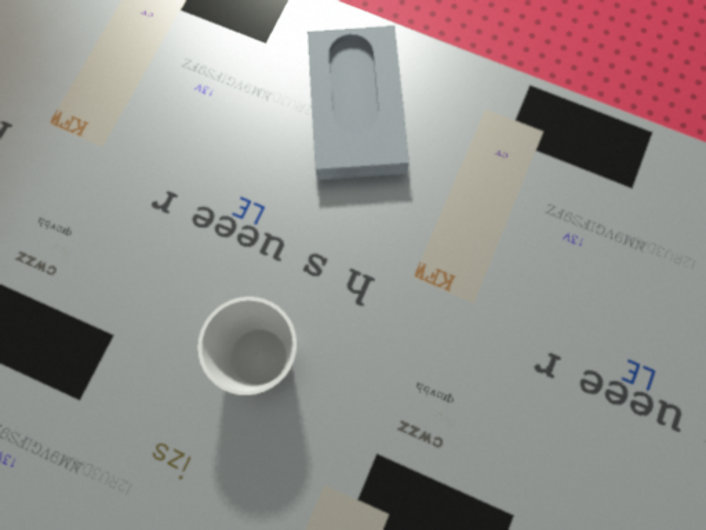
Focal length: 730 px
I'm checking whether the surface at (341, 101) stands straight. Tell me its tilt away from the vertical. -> 90°
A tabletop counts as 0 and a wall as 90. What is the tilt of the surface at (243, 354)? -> 0°
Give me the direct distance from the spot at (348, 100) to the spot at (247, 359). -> 10.6 in
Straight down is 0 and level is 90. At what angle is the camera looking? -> 15°
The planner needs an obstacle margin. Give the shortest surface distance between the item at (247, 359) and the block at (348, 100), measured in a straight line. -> 5.8 in
